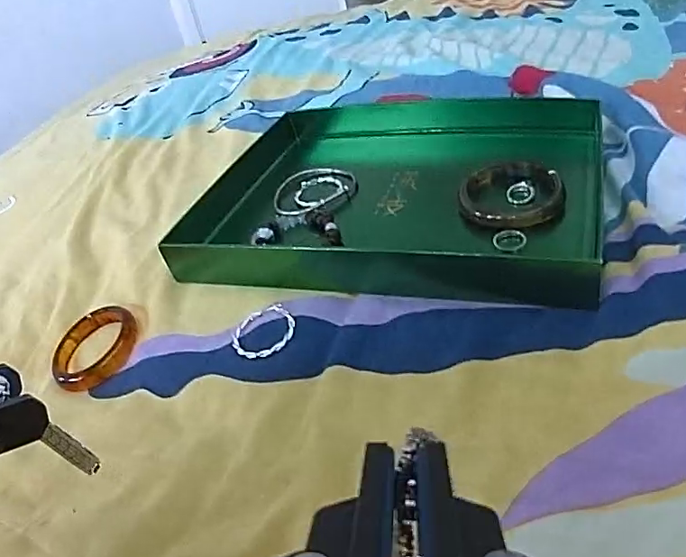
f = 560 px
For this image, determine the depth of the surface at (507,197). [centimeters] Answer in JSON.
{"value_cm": 37.8}
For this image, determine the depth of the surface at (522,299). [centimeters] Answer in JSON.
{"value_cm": 29.6}
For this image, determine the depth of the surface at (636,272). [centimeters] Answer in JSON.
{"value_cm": 28.2}
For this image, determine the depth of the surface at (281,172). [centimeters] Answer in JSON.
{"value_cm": 50.3}
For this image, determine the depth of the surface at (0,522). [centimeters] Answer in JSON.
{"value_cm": 27.4}
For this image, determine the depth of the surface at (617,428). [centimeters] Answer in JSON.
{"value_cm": 21.7}
